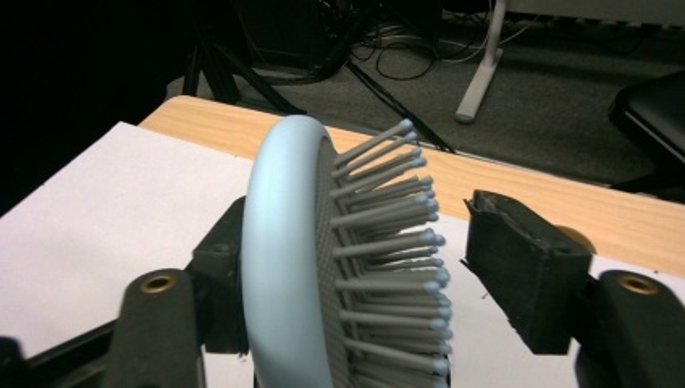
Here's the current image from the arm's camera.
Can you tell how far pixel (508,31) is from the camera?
Approximately 166 centimetres

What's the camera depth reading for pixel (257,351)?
Approximately 6 centimetres

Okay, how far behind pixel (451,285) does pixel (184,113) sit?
Approximately 22 centimetres

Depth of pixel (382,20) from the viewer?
Approximately 187 centimetres

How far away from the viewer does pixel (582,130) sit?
Approximately 125 centimetres

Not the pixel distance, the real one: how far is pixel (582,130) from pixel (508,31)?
Approximately 69 centimetres

